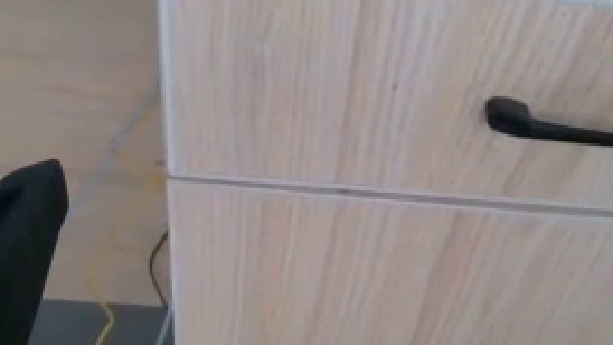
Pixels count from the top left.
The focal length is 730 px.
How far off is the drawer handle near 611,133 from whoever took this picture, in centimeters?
37.4cm.
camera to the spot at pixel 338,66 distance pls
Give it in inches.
13.9in.
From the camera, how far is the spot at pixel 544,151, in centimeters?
38.3cm.
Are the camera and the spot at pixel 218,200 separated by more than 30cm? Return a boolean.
True
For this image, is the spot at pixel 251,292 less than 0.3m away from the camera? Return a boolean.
False
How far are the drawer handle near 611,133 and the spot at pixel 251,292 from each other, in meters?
0.233m.
